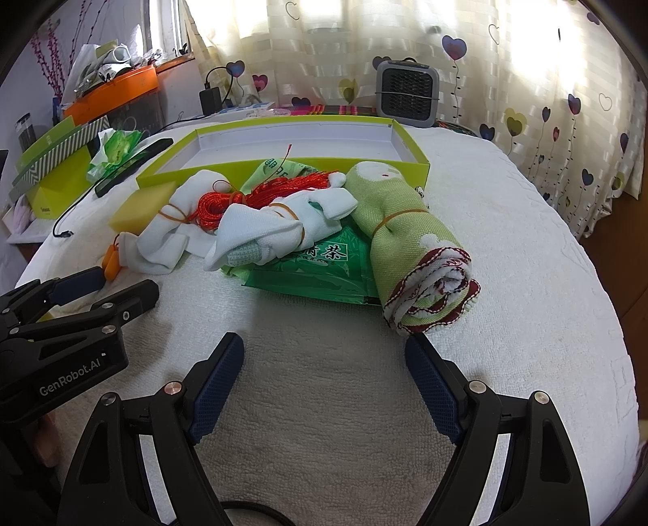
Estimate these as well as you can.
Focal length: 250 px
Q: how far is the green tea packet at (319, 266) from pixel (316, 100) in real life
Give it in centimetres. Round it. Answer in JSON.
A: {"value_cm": 55}
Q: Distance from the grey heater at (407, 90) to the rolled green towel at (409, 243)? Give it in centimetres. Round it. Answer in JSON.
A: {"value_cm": 41}
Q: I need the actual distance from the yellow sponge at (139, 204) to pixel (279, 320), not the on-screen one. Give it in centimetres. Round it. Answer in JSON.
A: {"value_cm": 17}
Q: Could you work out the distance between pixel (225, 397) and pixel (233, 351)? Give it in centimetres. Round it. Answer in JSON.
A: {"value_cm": 2}
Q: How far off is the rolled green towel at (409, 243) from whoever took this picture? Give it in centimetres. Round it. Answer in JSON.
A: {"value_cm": 11}
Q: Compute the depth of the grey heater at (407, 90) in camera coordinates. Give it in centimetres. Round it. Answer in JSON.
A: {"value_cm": 35}
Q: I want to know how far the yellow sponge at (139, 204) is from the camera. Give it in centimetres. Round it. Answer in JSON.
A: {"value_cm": 17}
